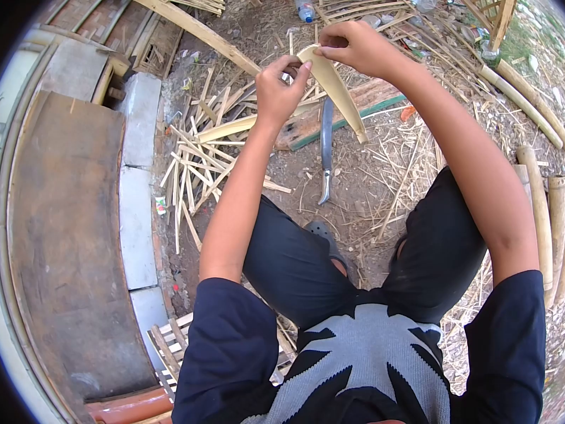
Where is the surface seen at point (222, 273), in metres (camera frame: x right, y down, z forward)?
(-0.087, 0.086, 0.295)

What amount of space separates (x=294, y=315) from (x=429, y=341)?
288 mm

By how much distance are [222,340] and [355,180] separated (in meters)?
0.662

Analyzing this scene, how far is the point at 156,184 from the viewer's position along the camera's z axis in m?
1.050

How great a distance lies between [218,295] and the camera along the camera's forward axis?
26.6 centimetres

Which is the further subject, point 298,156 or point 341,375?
point 298,156

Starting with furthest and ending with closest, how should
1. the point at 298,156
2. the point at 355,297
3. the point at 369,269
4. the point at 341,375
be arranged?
the point at 298,156 → the point at 369,269 → the point at 355,297 → the point at 341,375

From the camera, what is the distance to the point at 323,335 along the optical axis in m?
0.352

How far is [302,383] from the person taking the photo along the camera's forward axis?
216mm

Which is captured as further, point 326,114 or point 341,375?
point 326,114

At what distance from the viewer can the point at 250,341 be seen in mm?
229

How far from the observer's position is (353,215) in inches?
28.58

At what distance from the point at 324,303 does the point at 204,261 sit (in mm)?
266

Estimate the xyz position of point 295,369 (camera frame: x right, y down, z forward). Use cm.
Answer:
(1.3, 21.5, 24.1)

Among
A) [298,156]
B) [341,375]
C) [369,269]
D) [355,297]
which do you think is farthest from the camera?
[298,156]

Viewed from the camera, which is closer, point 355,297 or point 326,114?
point 355,297

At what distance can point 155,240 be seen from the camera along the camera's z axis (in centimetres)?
101.2

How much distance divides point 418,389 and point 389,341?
96mm

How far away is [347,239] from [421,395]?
60.9 cm

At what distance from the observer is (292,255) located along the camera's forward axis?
391 mm

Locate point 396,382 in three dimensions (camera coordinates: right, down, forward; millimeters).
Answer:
(130, 203, 172)

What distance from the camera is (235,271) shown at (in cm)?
31.4

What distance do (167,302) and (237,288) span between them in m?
0.969
